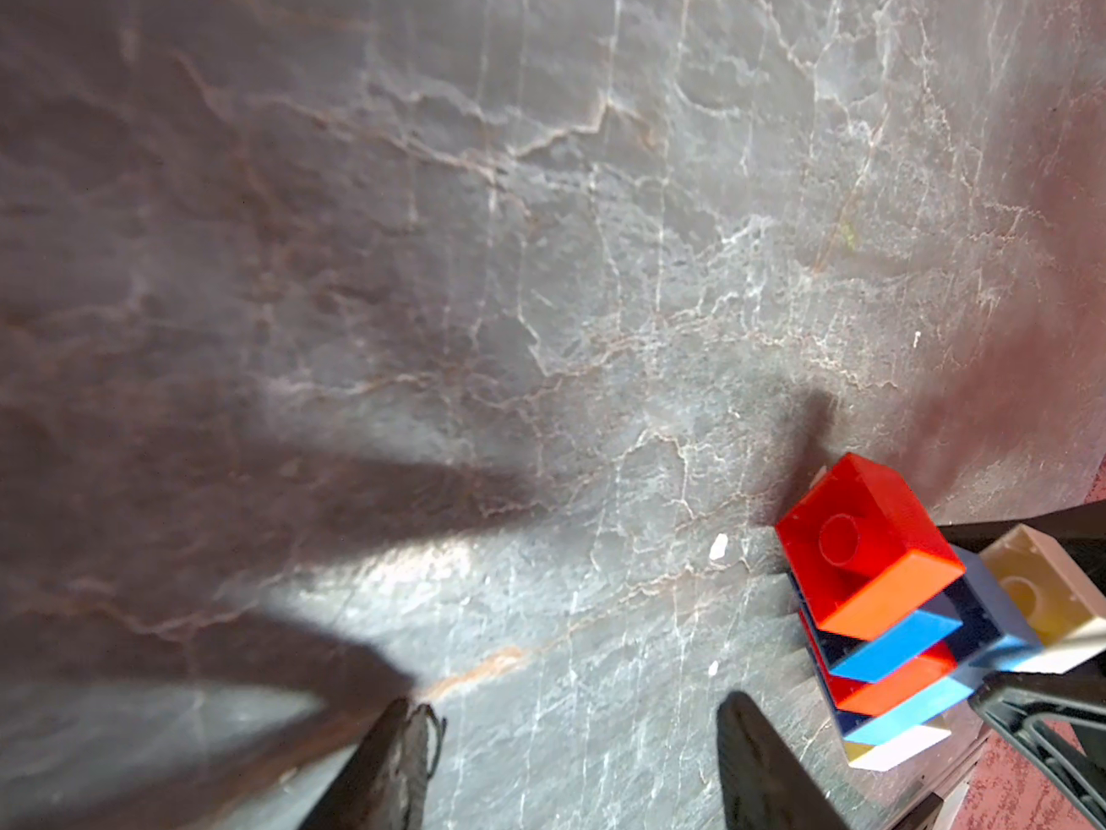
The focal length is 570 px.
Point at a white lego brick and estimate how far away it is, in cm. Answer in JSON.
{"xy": [872, 758], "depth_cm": 18.6}
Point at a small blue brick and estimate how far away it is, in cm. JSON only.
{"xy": [860, 660], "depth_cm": 15.6}
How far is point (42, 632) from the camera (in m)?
0.06
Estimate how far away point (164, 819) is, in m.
0.08
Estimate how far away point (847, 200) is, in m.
0.14
